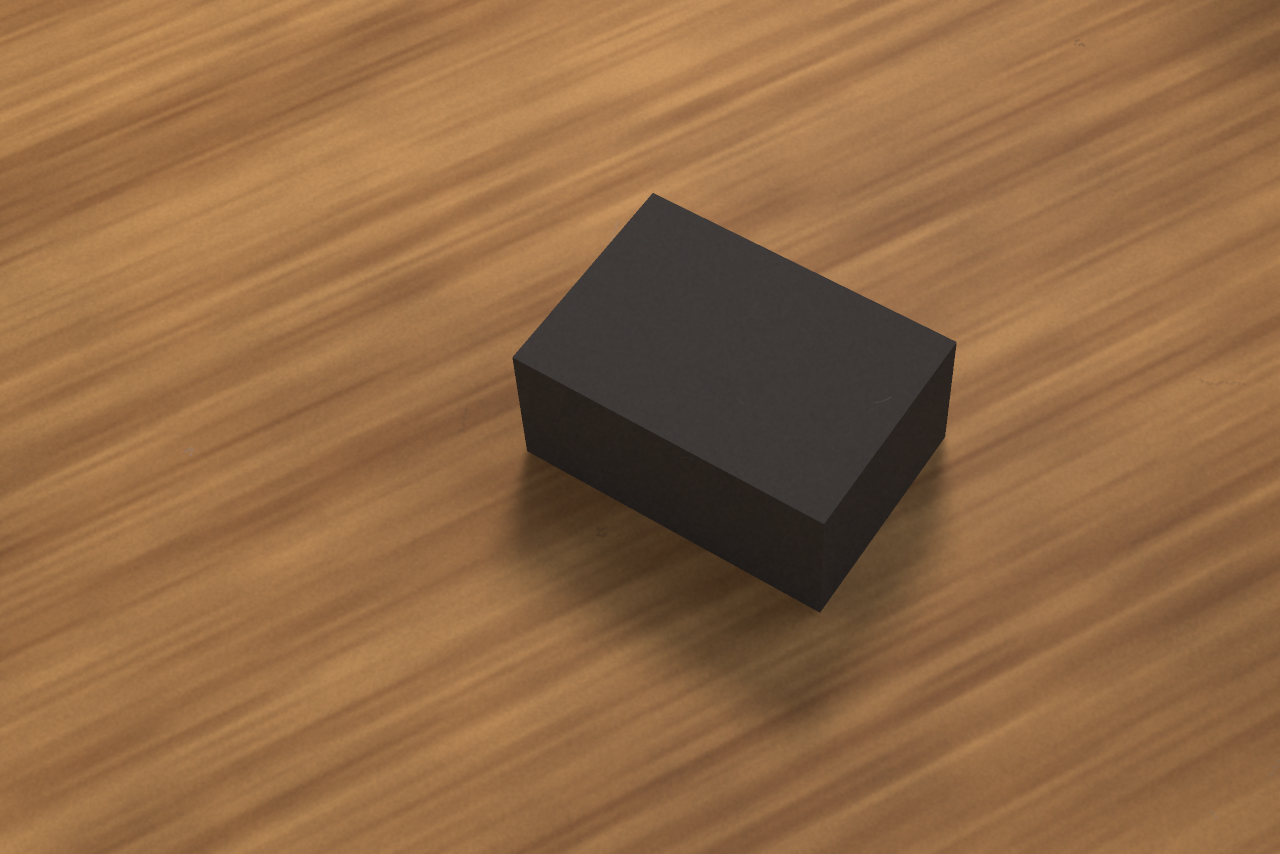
**Next: the surface at column 773, row 427 or the surface at column 100, row 39, which is closer to the camera?**
In this photo, of the surface at column 773, row 427 and the surface at column 100, row 39, the one closer to the camera is the surface at column 773, row 427.

**what depth is the surface at column 1096, row 3 at
Give it in inches. Round it.**
From the viewpoint of this photo, the surface at column 1096, row 3 is 19 inches away.

**distance camera the block at pixel column 735, row 398
Give it in inches. Round it.**
Measured from the camera, the block at pixel column 735, row 398 is 15 inches away.

**Guess how far the surface at column 285, row 596 is from the lens. Give it in inches. Round it.**
The surface at column 285, row 596 lies at roughly 16 inches from the camera.

**What distance separates the surface at column 941, row 144 from the camera? Give it in inches. Round it.**
The surface at column 941, row 144 sits 18 inches from the camera.

**What distance separates the surface at column 424, row 140 from the camera? Give it in inches. Round it.**
The depth of the surface at column 424, row 140 is 18 inches.

**Give the 3D distance separating the block at pixel column 735, row 398 and the surface at column 100, row 39. Give it in inches. Round it.**
The estimated distance from the surface at column 100, row 39 to the block at pixel column 735, row 398 is 7 inches.

**What's the range from the camera to the surface at column 935, row 254? Give it in inches. Round it.**
From the look of it, the surface at column 935, row 254 is 17 inches from the camera.

